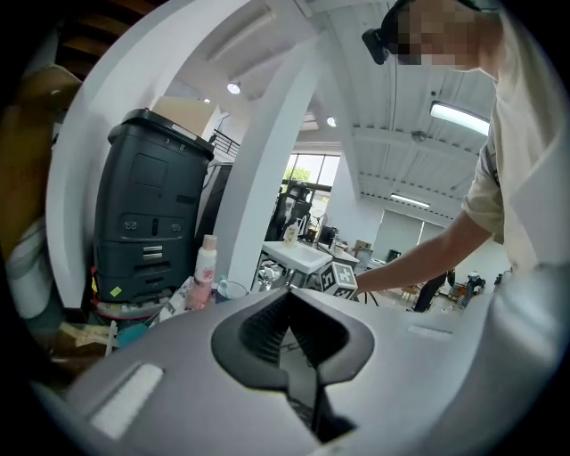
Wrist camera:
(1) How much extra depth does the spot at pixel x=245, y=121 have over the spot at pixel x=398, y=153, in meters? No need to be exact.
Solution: 3.7
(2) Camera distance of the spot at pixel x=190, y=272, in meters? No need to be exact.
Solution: 0.8
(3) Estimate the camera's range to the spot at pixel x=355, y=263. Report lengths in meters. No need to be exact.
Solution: 1.7
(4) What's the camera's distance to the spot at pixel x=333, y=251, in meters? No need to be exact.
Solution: 1.8
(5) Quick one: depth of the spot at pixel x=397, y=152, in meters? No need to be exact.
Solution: 1.9
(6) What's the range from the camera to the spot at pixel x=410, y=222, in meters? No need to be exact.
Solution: 3.7
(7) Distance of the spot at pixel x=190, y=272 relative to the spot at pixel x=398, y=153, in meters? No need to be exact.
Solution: 3.4
